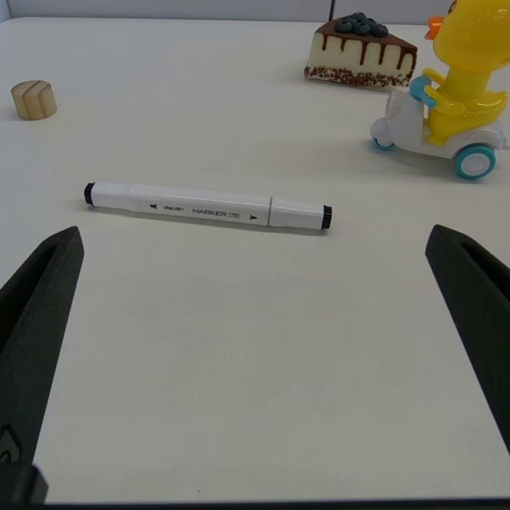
Depth-wise, of the small wooden cylinder near column 35, row 100 and the marker near column 205, row 206, the nearer is the marker.
The real width of the small wooden cylinder near column 35, row 100 is roughly 3.3cm.
Depth-wise, of the yellow duck toy near column 457, row 100 and the cake slice near column 360, row 51, the nearer is the yellow duck toy.
